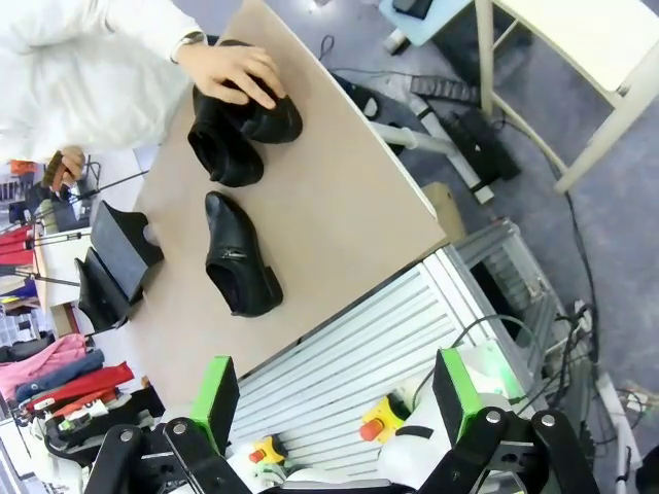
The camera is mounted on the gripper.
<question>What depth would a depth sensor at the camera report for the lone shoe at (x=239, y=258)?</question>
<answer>about 65.8 cm</answer>
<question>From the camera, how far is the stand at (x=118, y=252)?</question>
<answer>about 95.4 cm</answer>
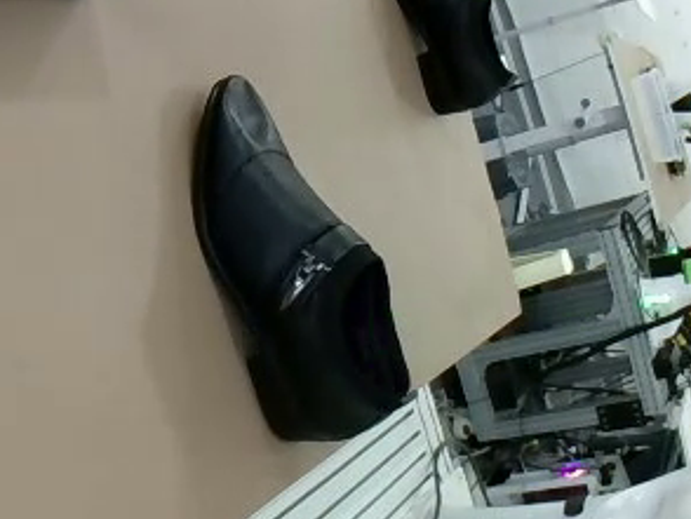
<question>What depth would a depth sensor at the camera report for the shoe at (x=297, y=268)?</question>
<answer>about 56.8 cm</answer>
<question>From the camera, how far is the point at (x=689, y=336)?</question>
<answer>about 269.9 cm</answer>
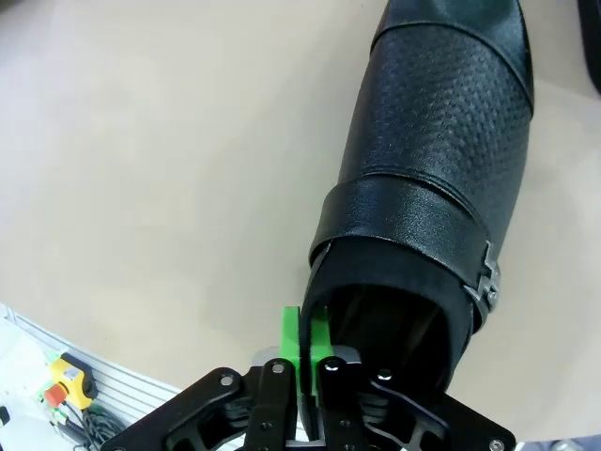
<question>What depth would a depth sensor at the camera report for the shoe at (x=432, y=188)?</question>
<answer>about 10.5 cm</answer>
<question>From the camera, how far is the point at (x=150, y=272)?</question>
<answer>about 23.8 cm</answer>
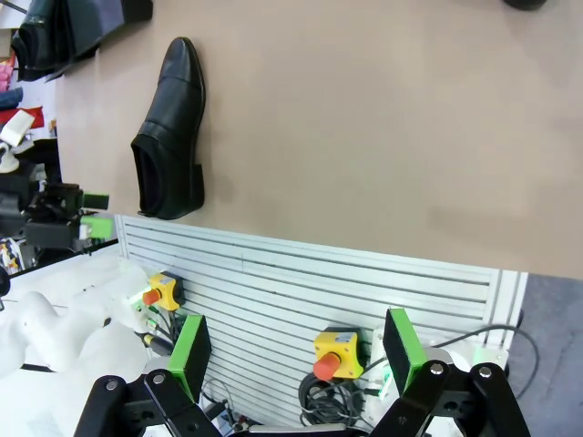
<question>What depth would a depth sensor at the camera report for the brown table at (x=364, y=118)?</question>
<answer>about 34.2 cm</answer>
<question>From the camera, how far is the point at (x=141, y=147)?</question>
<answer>about 40.7 cm</answer>
